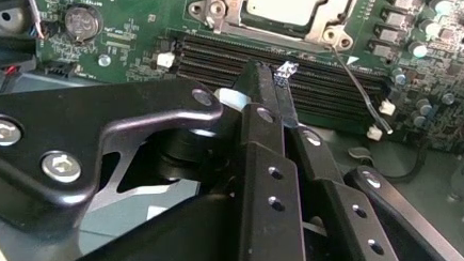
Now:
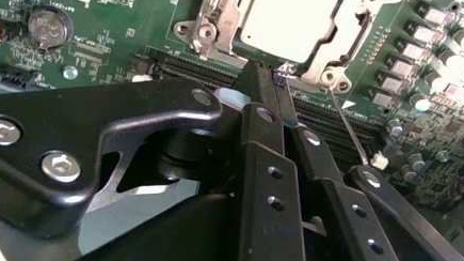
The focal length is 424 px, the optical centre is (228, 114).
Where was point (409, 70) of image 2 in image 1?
[402, 20]
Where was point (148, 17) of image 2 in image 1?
[165, 2]
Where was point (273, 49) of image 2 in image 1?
[277, 17]
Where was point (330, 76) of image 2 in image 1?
[331, 34]
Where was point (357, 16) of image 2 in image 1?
out of view
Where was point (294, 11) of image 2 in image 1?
out of view
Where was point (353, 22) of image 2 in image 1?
out of view
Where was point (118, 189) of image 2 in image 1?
on the gripper
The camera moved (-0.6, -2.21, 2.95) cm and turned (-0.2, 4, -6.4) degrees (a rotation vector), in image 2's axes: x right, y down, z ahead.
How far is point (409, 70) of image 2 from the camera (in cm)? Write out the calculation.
Same point in image 1: (402, 20)
Lens distortion: small
Without the rotation = (402, 20) rotated by (0.2, -4, 6.4) degrees = (378, 39)
Parallax in x = 378 − 409 = -31 px
Pixels from centre = 378 − 228 = 150 px
Depth = (focal length × move right − pixels from centre × move ahead) / parallax = (424 × (-0.6) − 150 × 2.95) / (-31) = (-254.4 − 442.5) / (-31) = -696.9 / (-31) = 22.5 cm
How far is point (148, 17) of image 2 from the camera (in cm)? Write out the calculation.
Same point in image 1: (165, 2)
Lens distortion: small
Without the rotation = (165, 2) rotated by (0.2, -4, 6.4) degrees = (148, -9)
Parallax in y = -9 − 17 = -26 px
Pixels from centre = -9 − 114 = -123 px
Depth = (focal length × move down − pixels from centre × move ahead) / parallax = (424 × (-2.21) − (-123) × 2.95) / (-26) = (-937.04 − (-362.85)) / (-26) = -574.19 / (-26) = 22.1 cm
